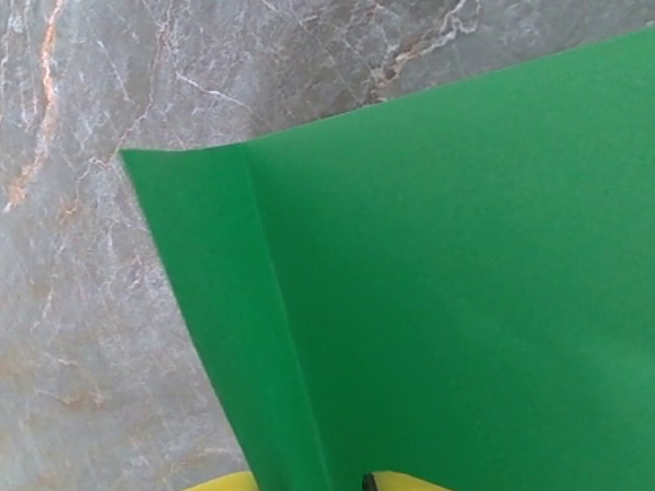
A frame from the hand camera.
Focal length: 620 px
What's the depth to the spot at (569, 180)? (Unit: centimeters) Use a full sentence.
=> In camera coordinates, the spot at (569, 180) has a depth of 9.9 cm.
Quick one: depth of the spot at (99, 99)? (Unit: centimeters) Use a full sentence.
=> The z-distance from the camera to the spot at (99, 99) is 20.4 cm.
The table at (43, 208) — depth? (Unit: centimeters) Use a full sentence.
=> The table at (43, 208) appears at a camera distance of 26.4 cm.
